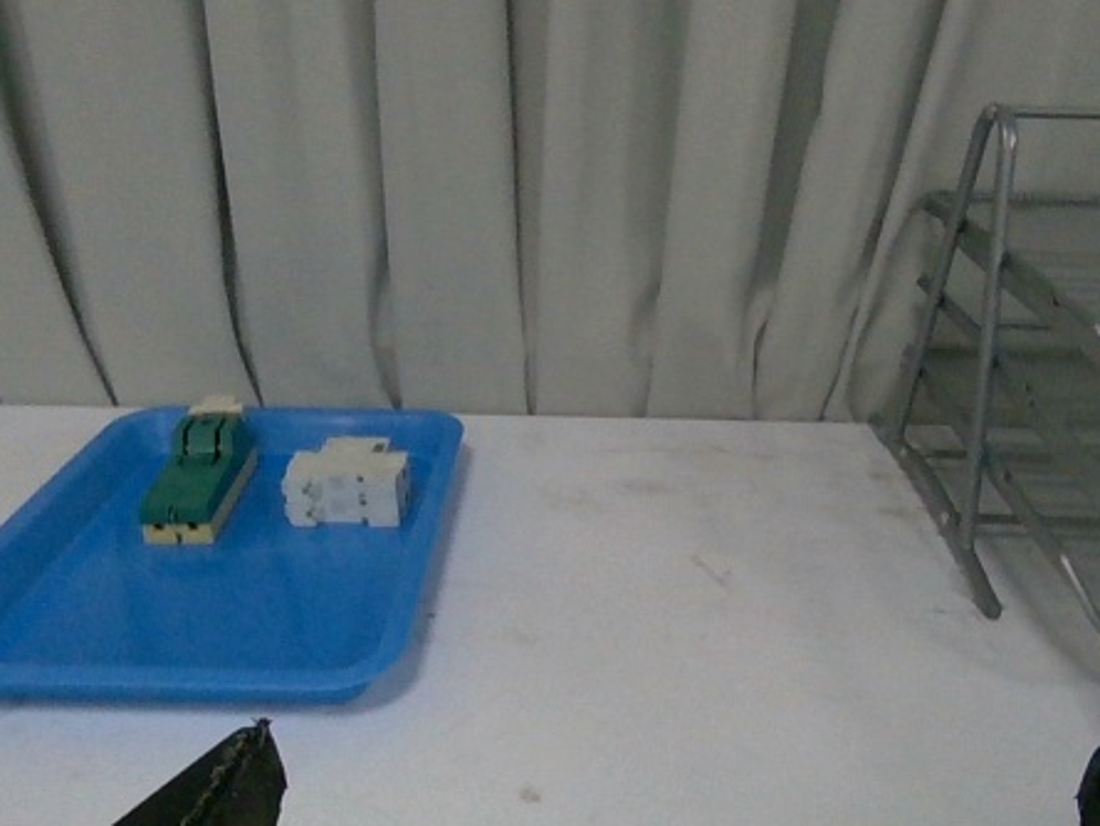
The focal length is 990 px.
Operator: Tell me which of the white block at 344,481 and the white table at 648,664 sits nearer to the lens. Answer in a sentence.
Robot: Of the white block at 344,481 and the white table, the one in front from the camera's view is the white table.
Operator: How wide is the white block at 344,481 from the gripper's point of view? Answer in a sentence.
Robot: To grasp the white block at 344,481, the gripper must open about 3.1 inches.
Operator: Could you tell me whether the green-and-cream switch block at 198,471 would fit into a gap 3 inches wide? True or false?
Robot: True
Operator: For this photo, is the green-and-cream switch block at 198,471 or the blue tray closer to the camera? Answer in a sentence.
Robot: Of the green-and-cream switch block at 198,471 and the blue tray, the one in front from the camera's view is the blue tray.
